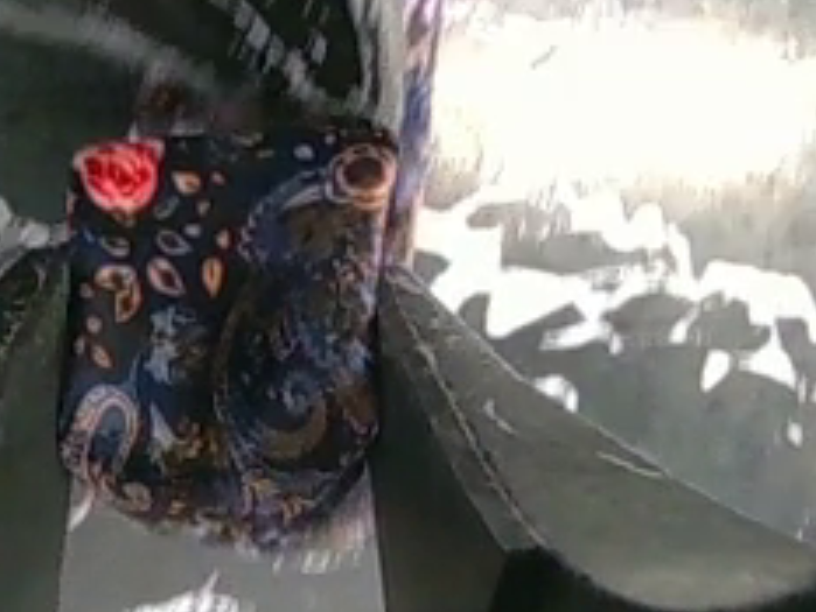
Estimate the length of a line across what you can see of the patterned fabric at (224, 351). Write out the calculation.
Real span: about 4.3 cm
Endpoints: (216, 531), (235, 133)
Apparent span = sqrt((235 - 216)^2 + (531 - 133)^2) = 398 px
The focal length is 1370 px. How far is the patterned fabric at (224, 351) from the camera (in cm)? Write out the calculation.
Distance = focal length * real span / apparent span = 1370 * 4.3 / 398 = 14.8 cm
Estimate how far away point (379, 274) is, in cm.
14.6
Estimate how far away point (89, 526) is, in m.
0.21
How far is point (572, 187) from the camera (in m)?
0.20
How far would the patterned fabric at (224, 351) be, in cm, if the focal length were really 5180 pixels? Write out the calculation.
Distance = focal length * real span / apparent span = 5180 * 4.3 / 398 = 56.0 cm
